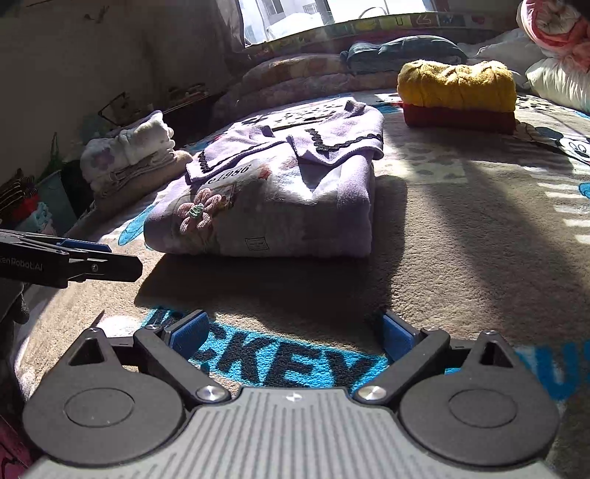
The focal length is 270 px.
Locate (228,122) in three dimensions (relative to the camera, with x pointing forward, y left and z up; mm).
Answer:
(1390, 351, 705)

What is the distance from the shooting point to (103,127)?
56.31 inches

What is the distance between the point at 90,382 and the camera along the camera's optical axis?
4.9 cm

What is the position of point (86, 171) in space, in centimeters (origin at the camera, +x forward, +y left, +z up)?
(44.4, 43.1, 16.3)

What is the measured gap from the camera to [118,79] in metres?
1.499

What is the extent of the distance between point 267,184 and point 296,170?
0.028 metres

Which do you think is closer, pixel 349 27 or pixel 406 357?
pixel 406 357

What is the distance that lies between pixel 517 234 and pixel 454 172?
121 mm

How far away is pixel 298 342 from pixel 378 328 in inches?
1.73

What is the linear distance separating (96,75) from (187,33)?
2.517 ft

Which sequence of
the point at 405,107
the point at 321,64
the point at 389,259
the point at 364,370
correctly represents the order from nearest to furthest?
the point at 364,370
the point at 389,259
the point at 405,107
the point at 321,64

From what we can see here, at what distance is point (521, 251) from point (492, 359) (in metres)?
0.119

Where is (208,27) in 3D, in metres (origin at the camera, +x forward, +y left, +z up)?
(1.382, 0.570, 1.529)

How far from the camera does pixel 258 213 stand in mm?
191

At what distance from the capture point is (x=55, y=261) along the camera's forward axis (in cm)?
11.0

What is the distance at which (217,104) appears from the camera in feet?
4.921

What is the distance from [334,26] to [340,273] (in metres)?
1.716

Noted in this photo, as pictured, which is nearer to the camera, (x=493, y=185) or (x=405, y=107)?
(x=493, y=185)

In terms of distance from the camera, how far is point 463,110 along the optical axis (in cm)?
31.8

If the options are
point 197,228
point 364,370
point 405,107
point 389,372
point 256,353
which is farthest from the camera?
point 405,107

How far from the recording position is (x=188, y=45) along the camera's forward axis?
1.595 meters

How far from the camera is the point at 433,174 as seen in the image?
0.256 meters

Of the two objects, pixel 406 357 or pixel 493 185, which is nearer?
pixel 406 357
